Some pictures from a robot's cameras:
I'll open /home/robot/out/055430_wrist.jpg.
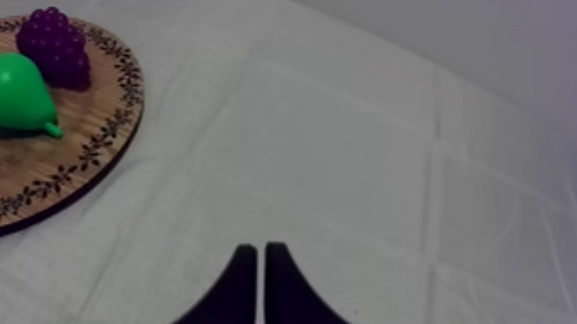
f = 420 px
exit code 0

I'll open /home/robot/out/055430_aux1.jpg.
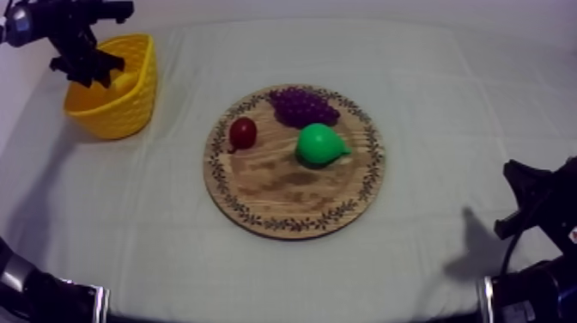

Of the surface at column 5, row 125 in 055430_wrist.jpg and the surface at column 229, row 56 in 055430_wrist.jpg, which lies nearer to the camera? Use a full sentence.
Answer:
From the camera's viewpoint, the closer of the surface at column 5, row 125 in 055430_wrist.jpg and the surface at column 229, row 56 in 055430_wrist.jpg is the surface at column 5, row 125 in 055430_wrist.jpg.
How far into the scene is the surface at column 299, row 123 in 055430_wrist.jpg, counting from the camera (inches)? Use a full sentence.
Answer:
The distance from the camera to the surface at column 299, row 123 in 055430_wrist.jpg is 16.4 in.
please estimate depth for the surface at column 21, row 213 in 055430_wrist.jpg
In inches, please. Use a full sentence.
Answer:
The surface at column 21, row 213 in 055430_wrist.jpg is at a depth of 10.2 in.
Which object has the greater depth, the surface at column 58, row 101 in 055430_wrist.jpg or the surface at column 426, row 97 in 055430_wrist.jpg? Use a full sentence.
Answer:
As for the surface at column 58, row 101 in 055430_wrist.jpg and the surface at column 426, row 97 in 055430_wrist.jpg, the farther away is the surface at column 426, row 97 in 055430_wrist.jpg.
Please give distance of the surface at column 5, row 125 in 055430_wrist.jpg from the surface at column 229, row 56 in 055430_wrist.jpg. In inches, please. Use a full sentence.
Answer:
Taking depth into account, the surface at column 5, row 125 in 055430_wrist.jpg and the surface at column 229, row 56 in 055430_wrist.jpg are 10.2 in apart.
